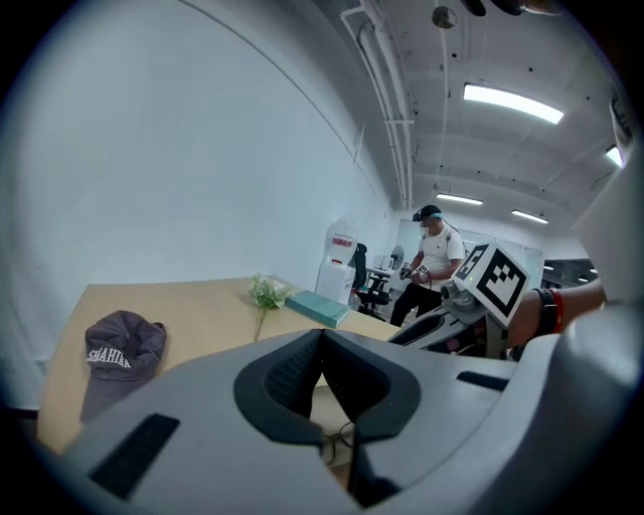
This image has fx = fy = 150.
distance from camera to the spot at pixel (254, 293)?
0.588 metres

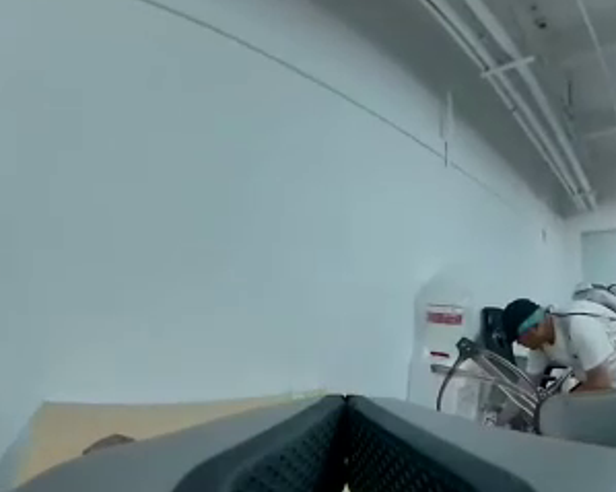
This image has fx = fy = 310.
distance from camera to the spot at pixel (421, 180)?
1.968 metres

